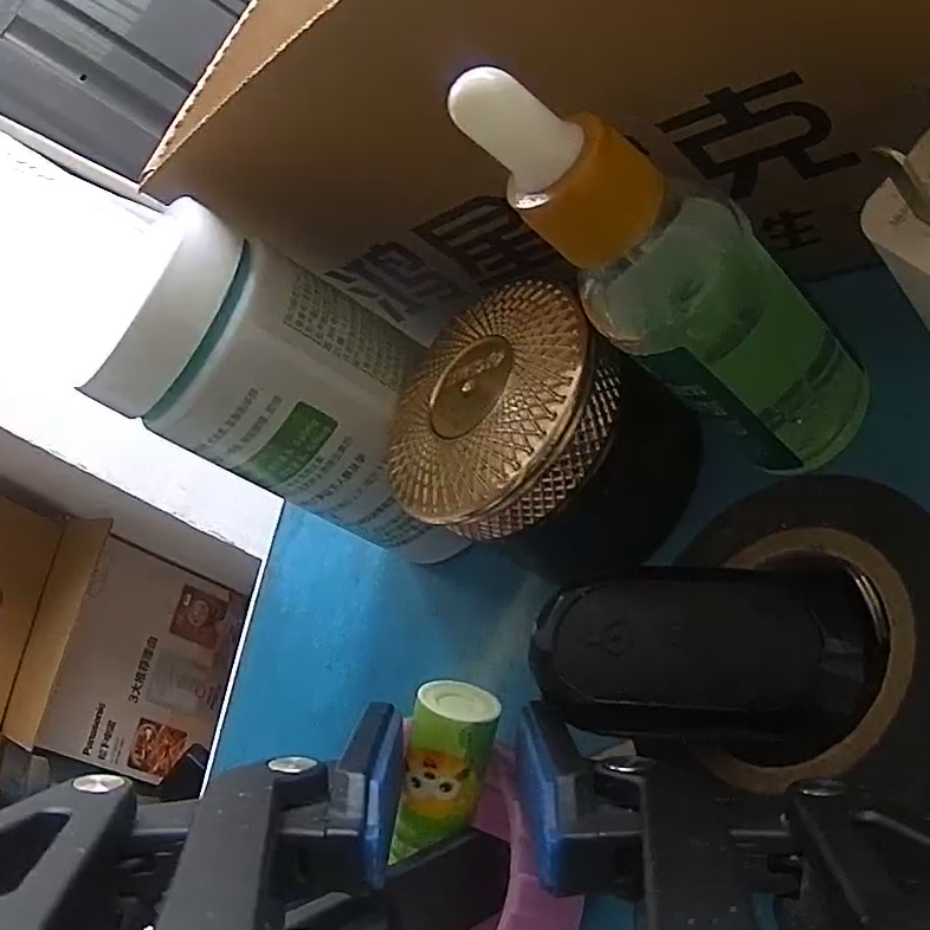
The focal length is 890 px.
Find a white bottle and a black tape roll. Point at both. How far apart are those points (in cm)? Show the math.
White bottle: at (241, 354), depth ≈ 18.1 cm
Black tape roll: at (912, 743), depth ≈ 11.5 cm
Offset in the image plane ≈ 13.1 cm
Depth offset = 18.1 - 11.5 = 6.6 cm
Total distance = √(offset in the image plane² + depth offset²) = √(13.1² + 6.6²) = 14.7 cm
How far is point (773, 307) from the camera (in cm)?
13.5
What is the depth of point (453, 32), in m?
0.141
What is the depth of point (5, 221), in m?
0.820
